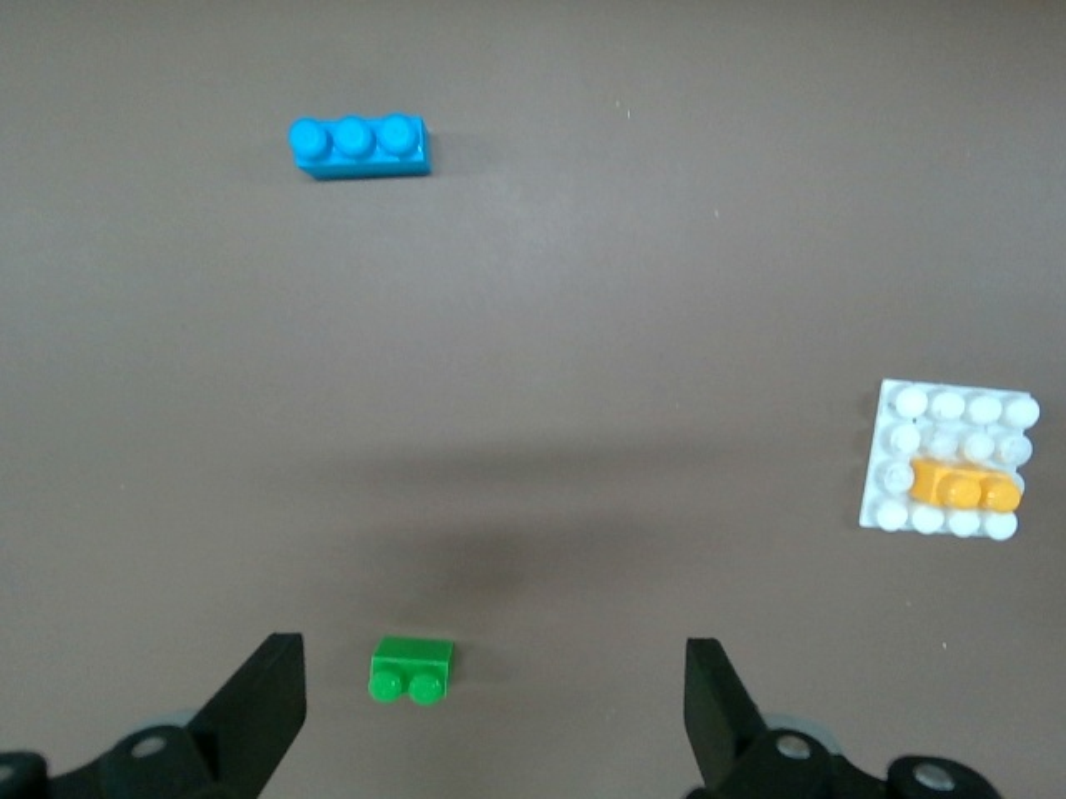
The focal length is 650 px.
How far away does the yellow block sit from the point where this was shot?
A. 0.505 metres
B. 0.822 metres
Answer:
A
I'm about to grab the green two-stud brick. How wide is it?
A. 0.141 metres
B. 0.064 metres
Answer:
B
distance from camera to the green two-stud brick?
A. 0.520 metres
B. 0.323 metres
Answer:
A
